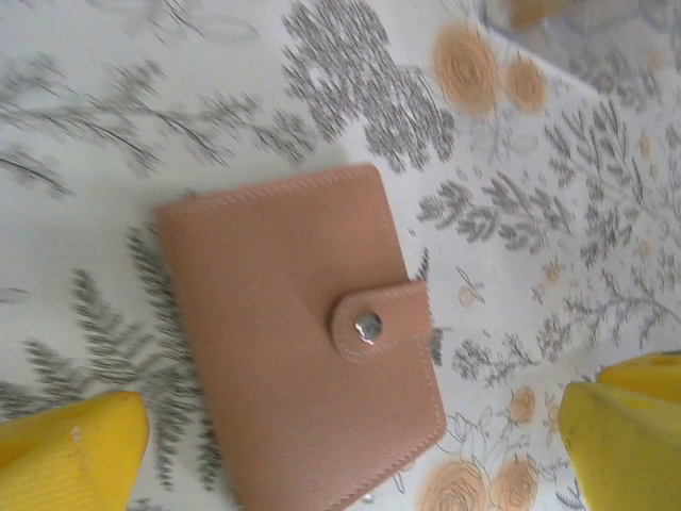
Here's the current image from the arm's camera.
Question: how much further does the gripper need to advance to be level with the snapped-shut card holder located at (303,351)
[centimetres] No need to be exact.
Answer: 3cm.

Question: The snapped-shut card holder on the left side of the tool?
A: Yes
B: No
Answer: A

